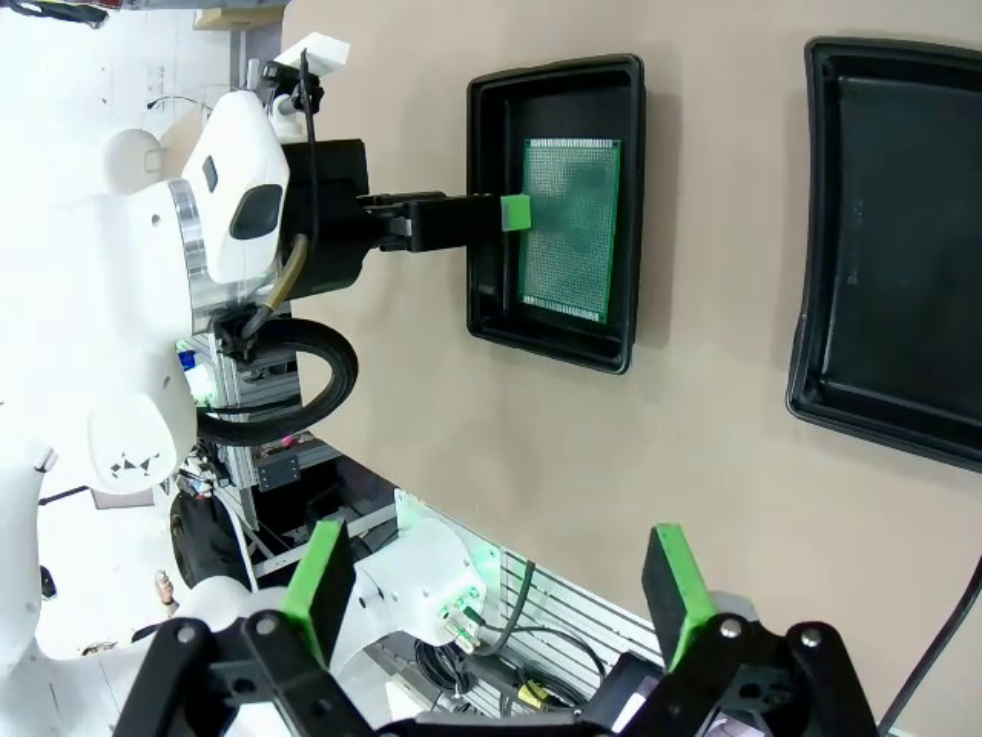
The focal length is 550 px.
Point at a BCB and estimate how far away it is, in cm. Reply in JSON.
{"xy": [570, 226], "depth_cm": 35.8}
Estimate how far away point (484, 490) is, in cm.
49.3
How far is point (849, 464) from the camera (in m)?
0.258
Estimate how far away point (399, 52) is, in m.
0.434
